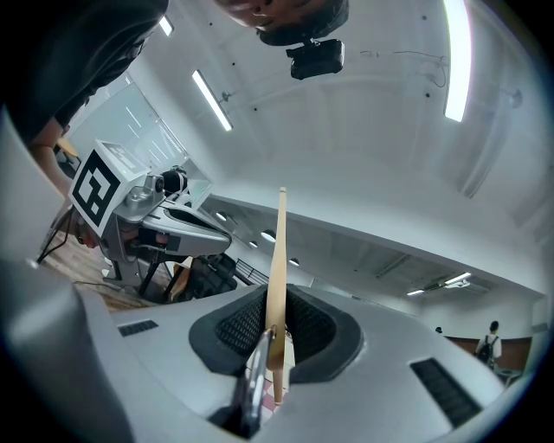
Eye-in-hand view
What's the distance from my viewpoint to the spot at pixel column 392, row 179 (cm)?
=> 166.0 centimeters
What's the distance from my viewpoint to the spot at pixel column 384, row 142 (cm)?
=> 171.8 centimeters
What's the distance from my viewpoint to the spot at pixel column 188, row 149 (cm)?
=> 268.5 centimeters
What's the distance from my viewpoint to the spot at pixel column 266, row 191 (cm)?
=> 265.1 centimeters
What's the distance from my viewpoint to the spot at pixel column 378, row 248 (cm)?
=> 363.9 centimeters
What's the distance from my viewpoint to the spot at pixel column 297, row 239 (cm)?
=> 645.2 centimeters
